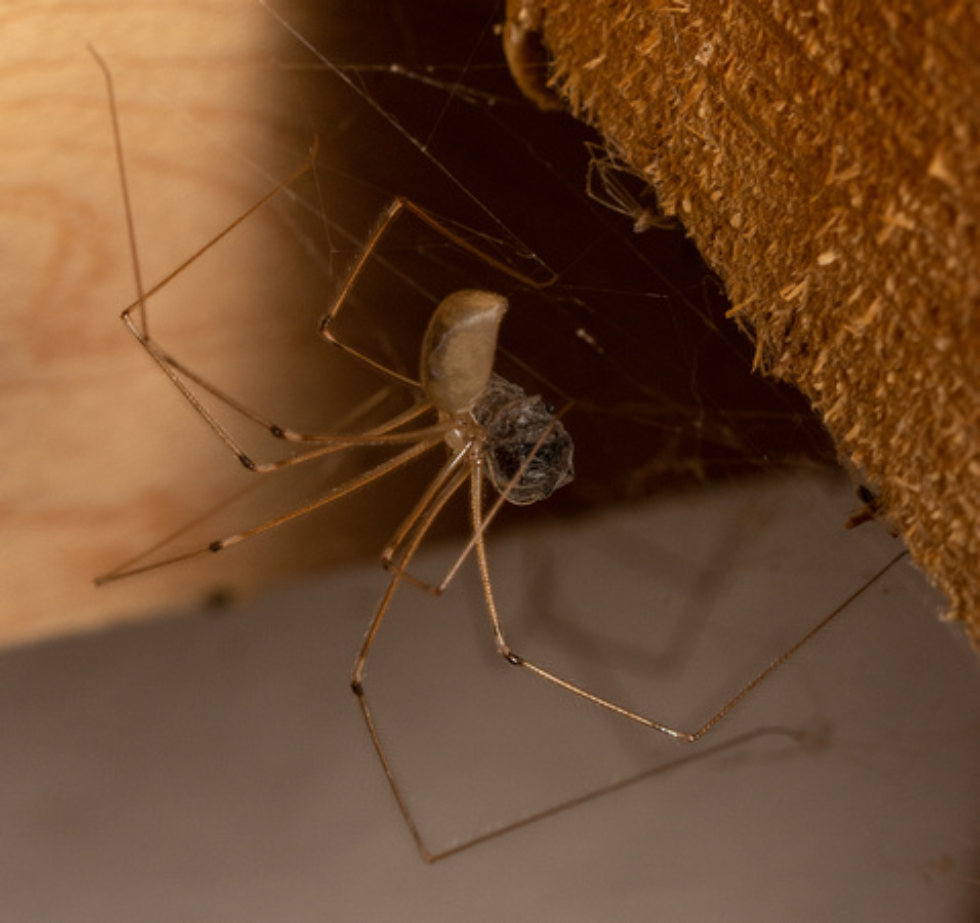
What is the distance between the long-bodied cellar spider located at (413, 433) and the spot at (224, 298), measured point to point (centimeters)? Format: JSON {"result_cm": 1.3}
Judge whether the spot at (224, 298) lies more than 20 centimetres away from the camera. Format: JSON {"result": false}
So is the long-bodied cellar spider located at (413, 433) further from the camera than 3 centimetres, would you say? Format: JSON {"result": true}
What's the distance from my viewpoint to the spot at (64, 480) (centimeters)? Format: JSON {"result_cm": 8.6}
